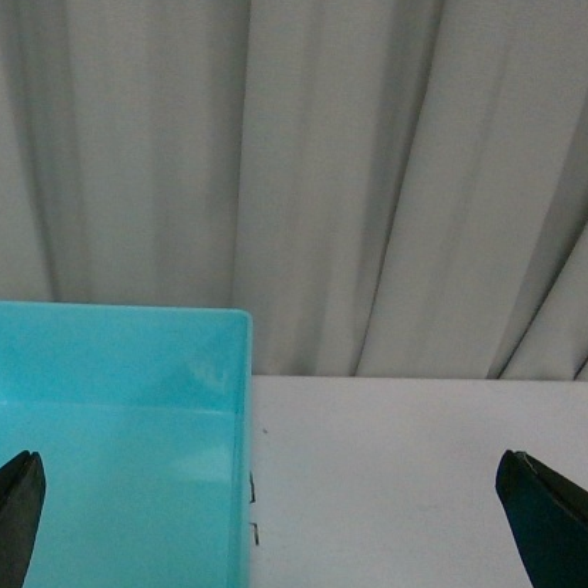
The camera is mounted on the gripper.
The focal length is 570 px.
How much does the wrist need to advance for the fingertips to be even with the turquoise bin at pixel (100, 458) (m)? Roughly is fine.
0.27 m

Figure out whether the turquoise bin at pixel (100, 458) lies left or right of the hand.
Left

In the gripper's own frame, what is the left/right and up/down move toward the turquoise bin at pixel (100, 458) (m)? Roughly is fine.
0.10 m left; 0.24 m down

